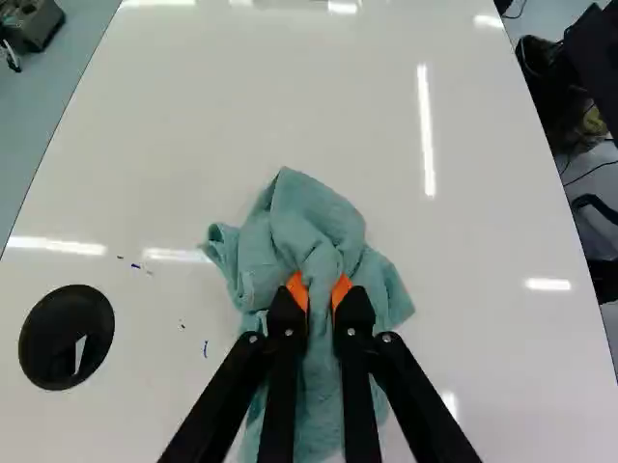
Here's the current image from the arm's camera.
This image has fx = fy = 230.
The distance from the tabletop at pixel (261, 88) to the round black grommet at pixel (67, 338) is 33cm.
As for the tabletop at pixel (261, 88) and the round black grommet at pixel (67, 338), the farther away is the tabletop.
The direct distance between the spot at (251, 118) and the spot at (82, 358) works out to 29cm.
